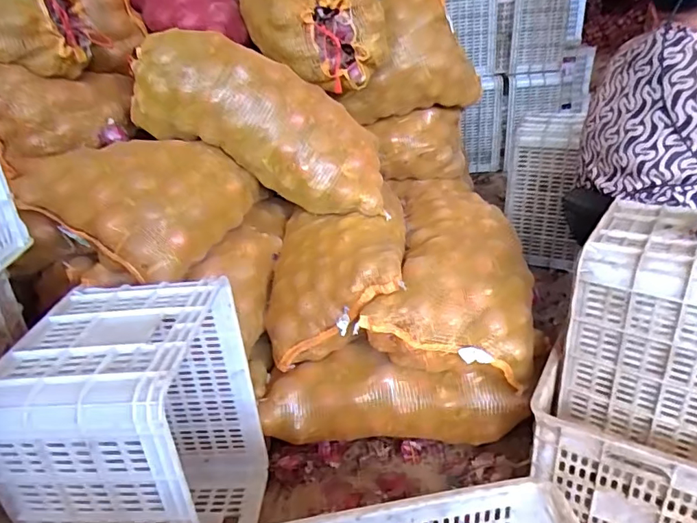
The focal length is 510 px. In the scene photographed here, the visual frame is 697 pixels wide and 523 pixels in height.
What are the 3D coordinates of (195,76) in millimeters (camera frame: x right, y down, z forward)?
(-366, -444, 1213)

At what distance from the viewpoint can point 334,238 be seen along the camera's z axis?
121.7 centimetres

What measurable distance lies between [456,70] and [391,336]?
93.1 cm

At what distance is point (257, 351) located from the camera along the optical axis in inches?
51.07

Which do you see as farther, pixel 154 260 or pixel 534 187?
pixel 534 187

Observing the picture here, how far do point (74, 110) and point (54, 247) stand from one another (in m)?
0.362

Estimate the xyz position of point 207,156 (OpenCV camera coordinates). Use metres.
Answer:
(-0.353, -0.262, 1.267)

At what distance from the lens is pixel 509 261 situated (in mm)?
1191

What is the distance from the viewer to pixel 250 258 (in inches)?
49.79

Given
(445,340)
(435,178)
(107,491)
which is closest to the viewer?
(107,491)

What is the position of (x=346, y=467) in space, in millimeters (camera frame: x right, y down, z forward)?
(-5, 471, 1154)

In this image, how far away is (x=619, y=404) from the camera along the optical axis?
3.145 feet

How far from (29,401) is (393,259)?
70.2 cm

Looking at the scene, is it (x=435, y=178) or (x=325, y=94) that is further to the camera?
(x=435, y=178)

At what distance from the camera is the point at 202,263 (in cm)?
118.0

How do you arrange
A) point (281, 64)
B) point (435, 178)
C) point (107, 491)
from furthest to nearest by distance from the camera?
point (435, 178) > point (281, 64) > point (107, 491)

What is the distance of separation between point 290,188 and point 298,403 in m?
0.534

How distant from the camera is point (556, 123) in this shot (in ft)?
5.882

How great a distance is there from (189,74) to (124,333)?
0.703 meters

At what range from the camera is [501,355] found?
3.458ft

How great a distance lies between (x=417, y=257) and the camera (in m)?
1.147

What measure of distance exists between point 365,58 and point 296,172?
1.137 ft
